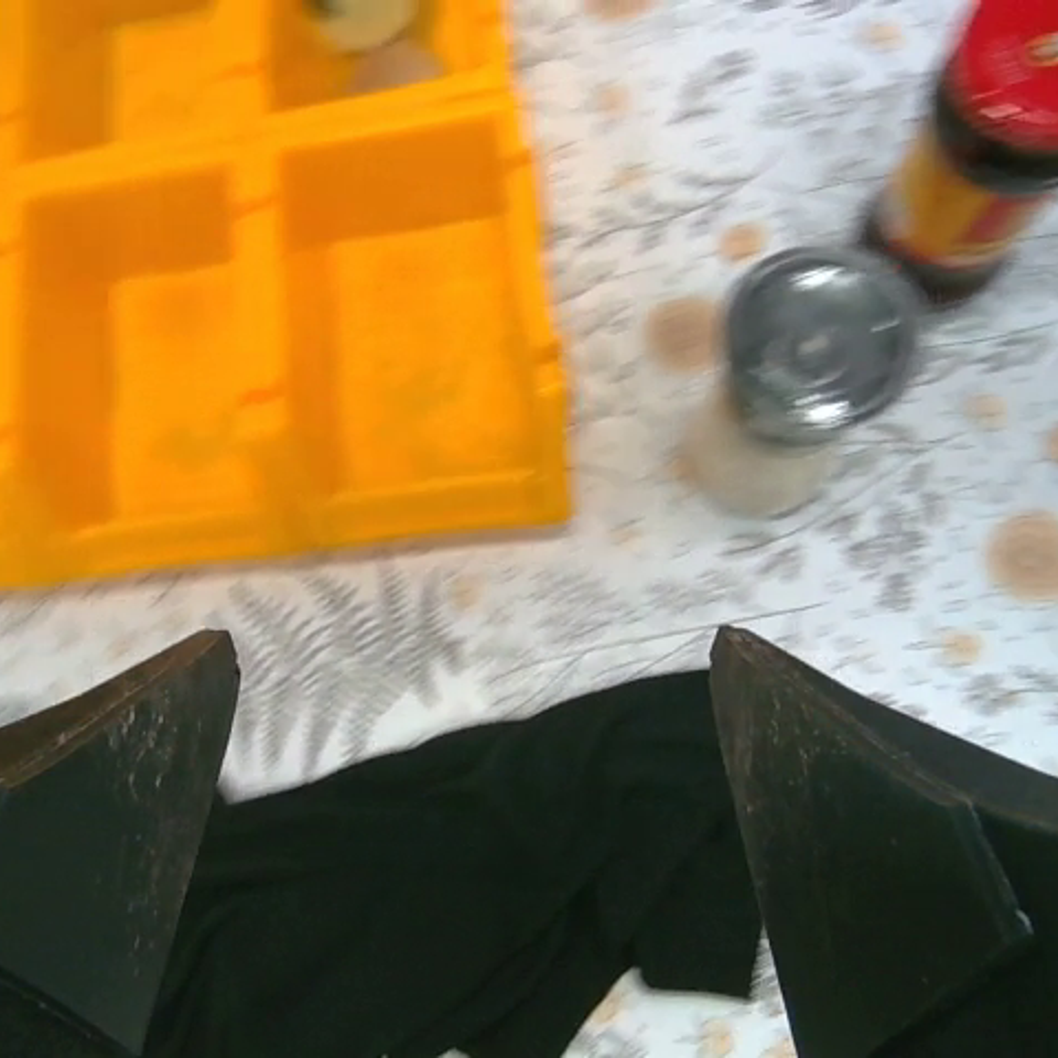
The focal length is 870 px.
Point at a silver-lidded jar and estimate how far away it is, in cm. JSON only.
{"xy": [823, 320], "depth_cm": 27.3}
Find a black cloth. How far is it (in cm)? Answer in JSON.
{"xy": [426, 902], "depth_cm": 35.9}
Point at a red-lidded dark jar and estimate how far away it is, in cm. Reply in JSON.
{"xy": [1043, 78], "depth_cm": 27.6}
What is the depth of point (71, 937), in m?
0.09
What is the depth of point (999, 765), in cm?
8.7
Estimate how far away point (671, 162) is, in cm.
43.5
